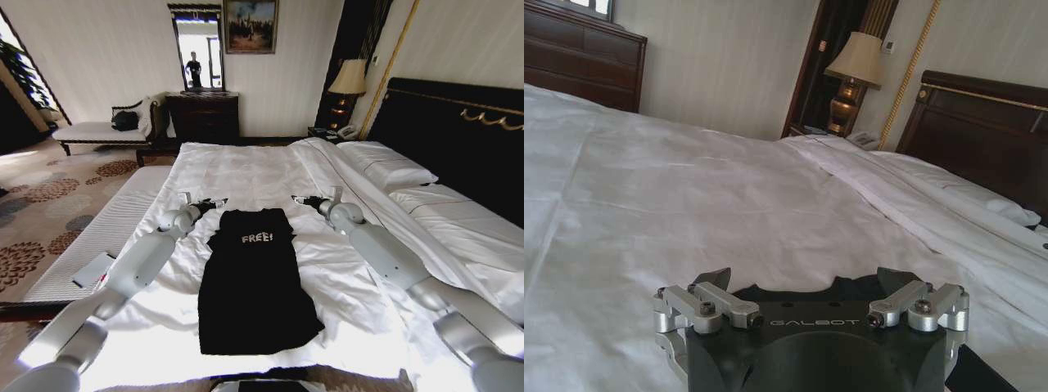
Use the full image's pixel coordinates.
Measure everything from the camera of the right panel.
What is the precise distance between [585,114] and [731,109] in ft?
8.108

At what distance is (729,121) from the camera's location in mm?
3431

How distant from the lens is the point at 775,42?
3.274 m

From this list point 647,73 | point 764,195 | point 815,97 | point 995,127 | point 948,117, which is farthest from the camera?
point 815,97

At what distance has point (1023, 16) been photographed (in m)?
1.619

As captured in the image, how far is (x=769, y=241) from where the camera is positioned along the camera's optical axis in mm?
628

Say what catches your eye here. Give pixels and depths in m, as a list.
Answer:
- shirt [986, 371]: 0.419 m

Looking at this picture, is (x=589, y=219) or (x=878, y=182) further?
(x=878, y=182)

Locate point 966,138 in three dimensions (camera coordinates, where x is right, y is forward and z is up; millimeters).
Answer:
(1000, 1780, 342)

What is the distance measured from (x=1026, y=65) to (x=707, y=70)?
2.556 meters

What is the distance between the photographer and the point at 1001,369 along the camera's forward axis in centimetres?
48.7

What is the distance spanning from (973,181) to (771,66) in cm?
238.9

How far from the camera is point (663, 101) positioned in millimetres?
3064

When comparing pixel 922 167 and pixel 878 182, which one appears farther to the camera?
pixel 922 167

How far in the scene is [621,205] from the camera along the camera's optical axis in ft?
1.922

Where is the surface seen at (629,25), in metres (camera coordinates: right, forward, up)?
(-1.331, 2.695, 1.478)

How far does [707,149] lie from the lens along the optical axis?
1.086 metres

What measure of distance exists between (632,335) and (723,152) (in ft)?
2.727
